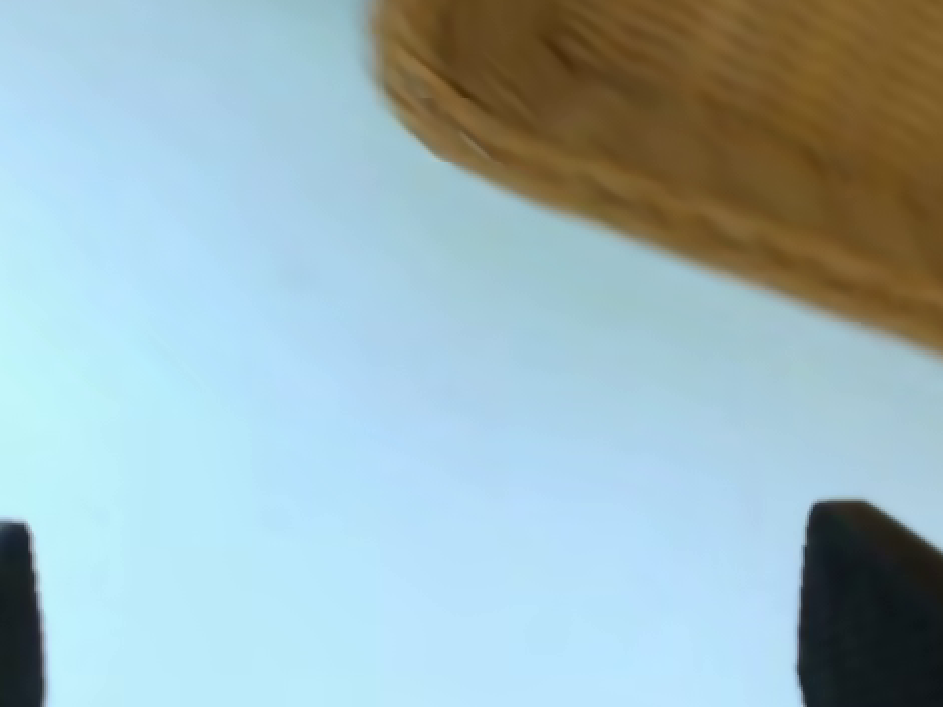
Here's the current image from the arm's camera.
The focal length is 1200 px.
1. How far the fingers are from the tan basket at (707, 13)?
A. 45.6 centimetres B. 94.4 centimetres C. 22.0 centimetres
C
